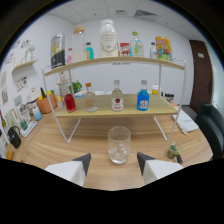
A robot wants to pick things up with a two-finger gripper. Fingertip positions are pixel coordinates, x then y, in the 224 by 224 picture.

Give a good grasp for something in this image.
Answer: [[105, 141], [133, 141]]

